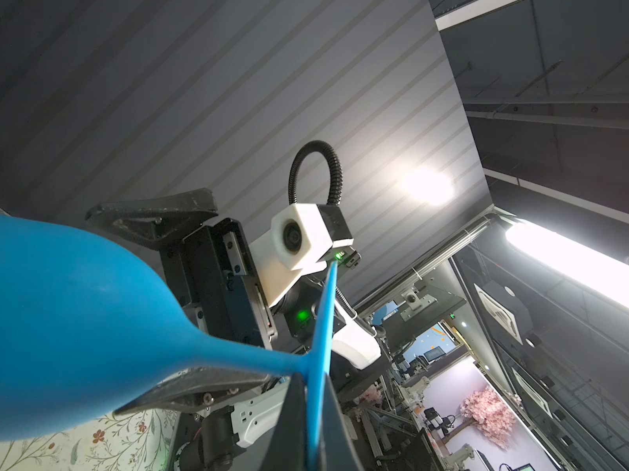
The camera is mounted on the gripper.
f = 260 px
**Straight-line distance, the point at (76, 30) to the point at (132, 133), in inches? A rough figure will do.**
7 inches

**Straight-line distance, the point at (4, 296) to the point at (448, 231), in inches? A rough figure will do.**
35 inches

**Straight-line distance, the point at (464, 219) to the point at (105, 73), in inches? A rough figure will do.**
37 inches

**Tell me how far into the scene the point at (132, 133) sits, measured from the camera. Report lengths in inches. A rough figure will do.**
21 inches

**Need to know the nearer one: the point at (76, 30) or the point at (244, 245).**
the point at (244, 245)

